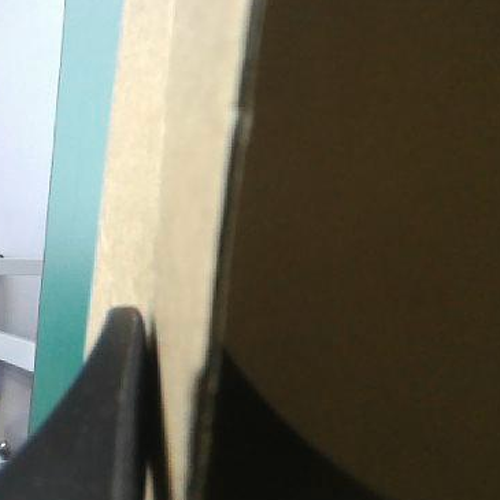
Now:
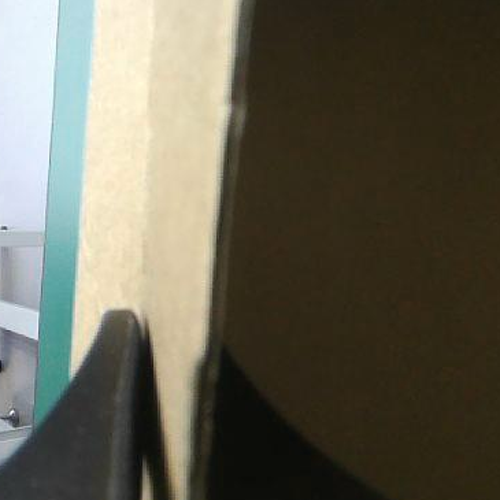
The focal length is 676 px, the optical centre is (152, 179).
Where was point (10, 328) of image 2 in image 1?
[4, 358]
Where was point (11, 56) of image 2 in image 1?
[12, 85]
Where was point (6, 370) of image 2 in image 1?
out of view
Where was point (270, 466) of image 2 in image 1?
on the gripper
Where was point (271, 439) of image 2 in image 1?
on the gripper
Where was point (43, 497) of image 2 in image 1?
on the gripper
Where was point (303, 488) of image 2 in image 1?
on the gripper
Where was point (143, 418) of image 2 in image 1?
on the gripper
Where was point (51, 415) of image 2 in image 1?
on the gripper
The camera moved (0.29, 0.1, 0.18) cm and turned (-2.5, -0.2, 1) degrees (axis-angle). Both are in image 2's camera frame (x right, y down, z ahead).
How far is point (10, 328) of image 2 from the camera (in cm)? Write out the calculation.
In image 1: (4, 358)
Lens distortion: small
Corrected for the turn = (4, 358) rotated by (2.5, 0.2, -1) degrees = (11, 329)
Disparity in x = 11 − 10 = 1 px, too small to triangulate
Estimated depth ≈ 249.2 cm
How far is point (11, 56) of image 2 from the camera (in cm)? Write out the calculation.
In image 1: (12, 85)
Lens distortion: small
Corrected for the turn = (12, 85) rotated by (2.5, 0.2, -1) degrees = (12, 57)
Disparity in x = 12 − 11 = 1 px, too small to triangulate
Estimated depth ≈ 265.9 cm
